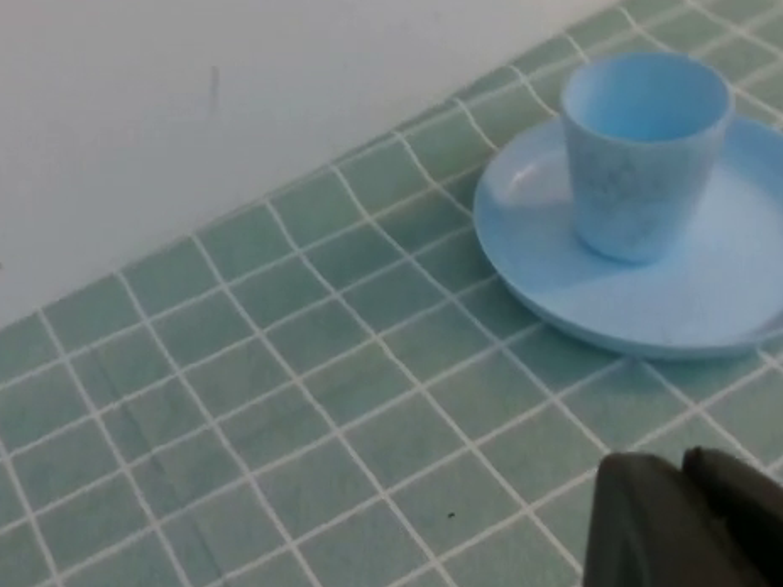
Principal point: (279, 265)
Estimate the camera-relative 3D coordinates of the cup. Units: meters. Axes: x right, y up, z backward. -> (0.183, 0.075, -0.517)
